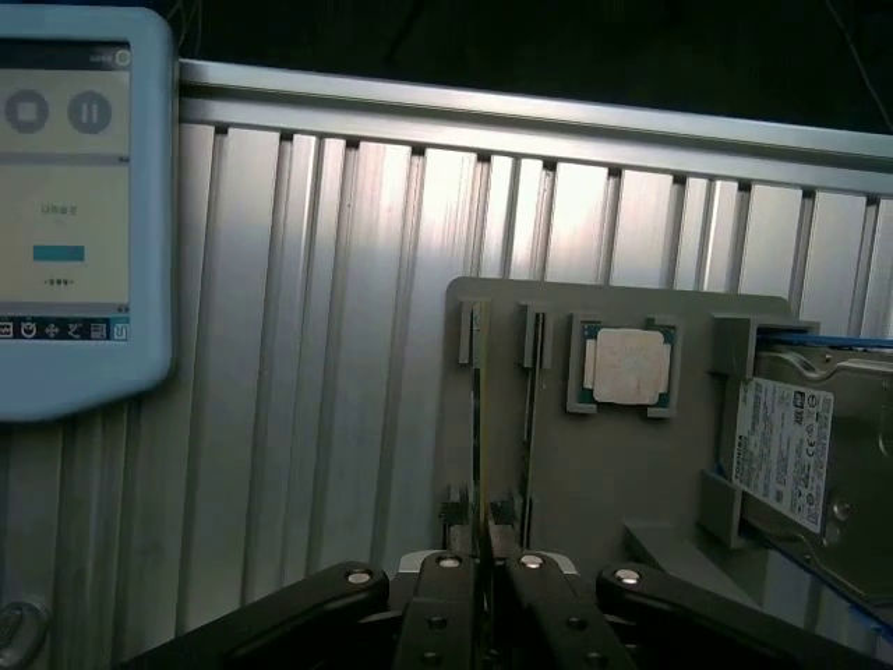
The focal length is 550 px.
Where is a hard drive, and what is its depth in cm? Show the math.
Location: (796, 452)
Edges: (807, 334), (807, 566)
Span in pixels = 566 - 334 = 232 px
Real span: about 11.0 cm
Depth = focal length * real span / span in pixels = 550 * 11.0 / 232 = 26.1 cm
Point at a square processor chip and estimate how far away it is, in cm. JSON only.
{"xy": [623, 365], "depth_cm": 31.7}
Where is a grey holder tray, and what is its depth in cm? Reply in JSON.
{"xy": [558, 490], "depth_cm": 33.3}
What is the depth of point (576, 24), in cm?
111.0
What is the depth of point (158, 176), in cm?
30.0
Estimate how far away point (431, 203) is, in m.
0.33
